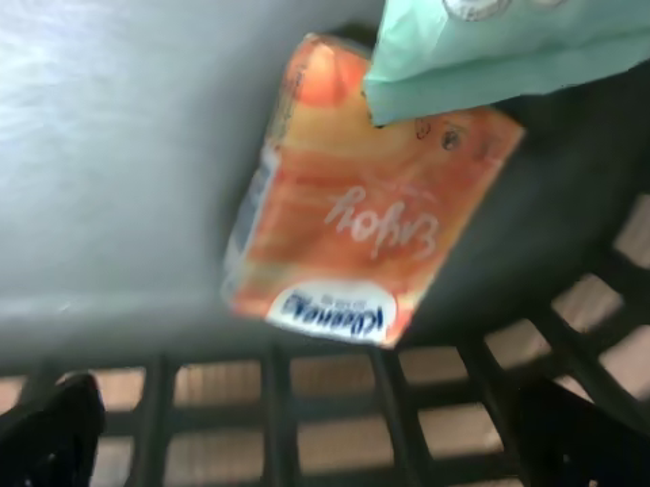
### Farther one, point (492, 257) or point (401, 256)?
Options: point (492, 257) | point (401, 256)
point (492, 257)

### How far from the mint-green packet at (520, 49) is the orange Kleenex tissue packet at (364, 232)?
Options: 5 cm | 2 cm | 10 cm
5 cm

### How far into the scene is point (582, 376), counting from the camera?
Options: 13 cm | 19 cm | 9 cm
13 cm

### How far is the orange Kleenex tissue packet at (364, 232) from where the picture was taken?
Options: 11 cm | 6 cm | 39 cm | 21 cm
11 cm

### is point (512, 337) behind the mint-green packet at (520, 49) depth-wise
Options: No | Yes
Yes

